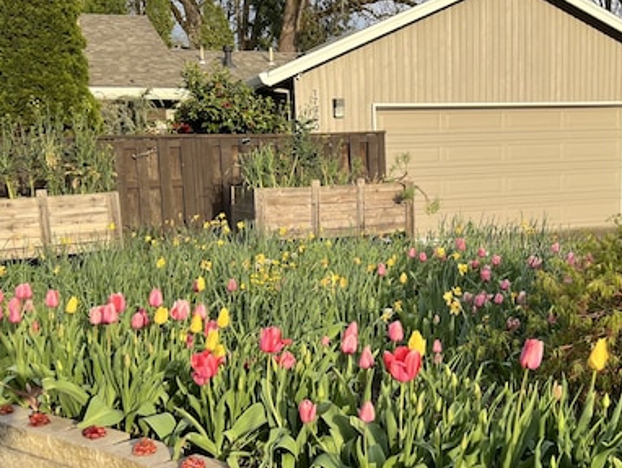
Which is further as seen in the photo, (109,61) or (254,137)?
(109,61)

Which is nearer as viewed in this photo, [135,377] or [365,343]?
[135,377]

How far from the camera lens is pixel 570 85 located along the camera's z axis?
13.7 meters

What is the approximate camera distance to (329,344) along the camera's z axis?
142 inches

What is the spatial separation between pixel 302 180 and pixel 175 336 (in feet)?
16.8

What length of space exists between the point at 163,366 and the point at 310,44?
2624cm

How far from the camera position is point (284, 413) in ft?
8.93

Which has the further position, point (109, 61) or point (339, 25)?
point (339, 25)

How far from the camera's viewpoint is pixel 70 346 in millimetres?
3258

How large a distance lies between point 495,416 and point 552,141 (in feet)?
39.2

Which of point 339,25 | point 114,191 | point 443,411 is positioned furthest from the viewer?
point 339,25

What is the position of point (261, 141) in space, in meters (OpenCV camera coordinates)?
(-0.56, -1.04, 9.41)

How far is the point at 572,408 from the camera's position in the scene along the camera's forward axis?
240cm

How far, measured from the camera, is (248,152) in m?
9.29

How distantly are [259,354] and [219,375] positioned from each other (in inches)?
16.7

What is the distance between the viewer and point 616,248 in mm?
3121

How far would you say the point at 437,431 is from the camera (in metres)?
2.28

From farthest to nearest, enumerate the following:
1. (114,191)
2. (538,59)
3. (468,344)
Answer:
(538,59)
(114,191)
(468,344)

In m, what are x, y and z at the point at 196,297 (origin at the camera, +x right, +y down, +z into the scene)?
(-0.60, 0.33, 4.36)

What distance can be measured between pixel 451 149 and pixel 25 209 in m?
7.87

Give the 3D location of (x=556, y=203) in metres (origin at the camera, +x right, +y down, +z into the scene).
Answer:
(4.13, -0.52, 13.88)

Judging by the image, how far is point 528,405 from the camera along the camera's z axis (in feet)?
7.57

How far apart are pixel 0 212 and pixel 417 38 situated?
25.5 ft
